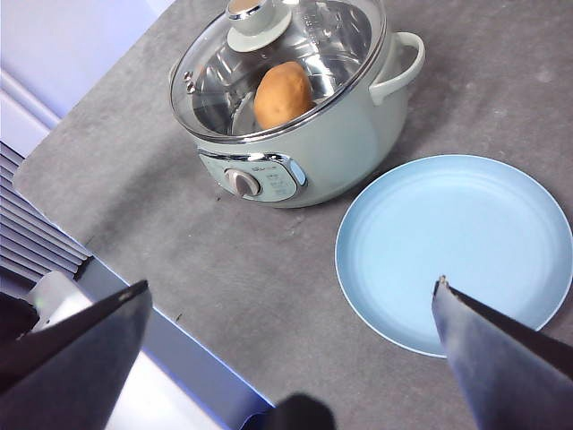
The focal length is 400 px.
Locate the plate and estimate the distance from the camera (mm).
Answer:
[457, 245], 382 mm

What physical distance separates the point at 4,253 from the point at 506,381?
1.706m

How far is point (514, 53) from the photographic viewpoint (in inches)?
18.86

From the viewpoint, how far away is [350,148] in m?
0.392

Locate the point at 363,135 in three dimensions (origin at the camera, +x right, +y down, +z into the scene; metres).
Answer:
(0.068, -0.076, 0.392)

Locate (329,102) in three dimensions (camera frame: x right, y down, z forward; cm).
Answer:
(3.2, -9.7, 35.1)

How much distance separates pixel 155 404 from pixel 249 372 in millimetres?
112

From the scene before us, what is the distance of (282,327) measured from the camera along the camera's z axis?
1.339 feet

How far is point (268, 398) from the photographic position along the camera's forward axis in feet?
1.237

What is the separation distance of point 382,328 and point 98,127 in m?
0.632

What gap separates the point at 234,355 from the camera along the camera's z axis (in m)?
0.411

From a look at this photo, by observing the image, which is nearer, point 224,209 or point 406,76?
point 406,76

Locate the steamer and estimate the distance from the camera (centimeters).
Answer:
[304,144], 37.0 centimeters

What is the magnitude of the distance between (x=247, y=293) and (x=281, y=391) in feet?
0.364

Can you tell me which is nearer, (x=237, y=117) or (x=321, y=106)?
(x=321, y=106)

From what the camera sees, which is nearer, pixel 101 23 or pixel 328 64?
pixel 328 64

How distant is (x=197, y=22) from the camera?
813mm

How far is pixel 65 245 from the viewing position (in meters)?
1.585

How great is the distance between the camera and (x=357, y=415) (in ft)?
1.123
